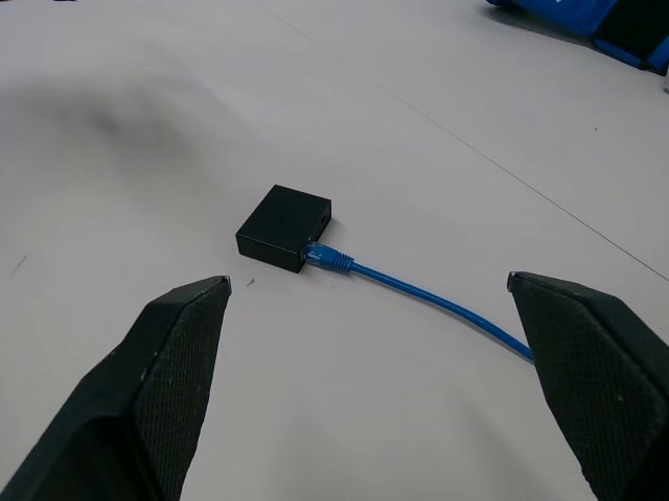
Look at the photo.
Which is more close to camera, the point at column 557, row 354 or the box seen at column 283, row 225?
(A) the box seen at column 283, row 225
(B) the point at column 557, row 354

(B) the point at column 557, row 354

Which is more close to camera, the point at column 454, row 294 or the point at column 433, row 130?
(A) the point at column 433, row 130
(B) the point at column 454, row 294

(B) the point at column 454, row 294

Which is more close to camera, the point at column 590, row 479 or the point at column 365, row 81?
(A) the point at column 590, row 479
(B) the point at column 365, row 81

(A) the point at column 590, row 479

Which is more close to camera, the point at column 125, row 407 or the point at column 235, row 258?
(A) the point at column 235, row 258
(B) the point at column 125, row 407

(B) the point at column 125, row 407

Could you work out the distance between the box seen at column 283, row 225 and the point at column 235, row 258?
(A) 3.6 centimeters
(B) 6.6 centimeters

(A) 3.6 centimeters

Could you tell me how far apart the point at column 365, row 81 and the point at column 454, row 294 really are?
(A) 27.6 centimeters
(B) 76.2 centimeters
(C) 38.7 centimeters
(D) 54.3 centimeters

(A) 27.6 centimeters

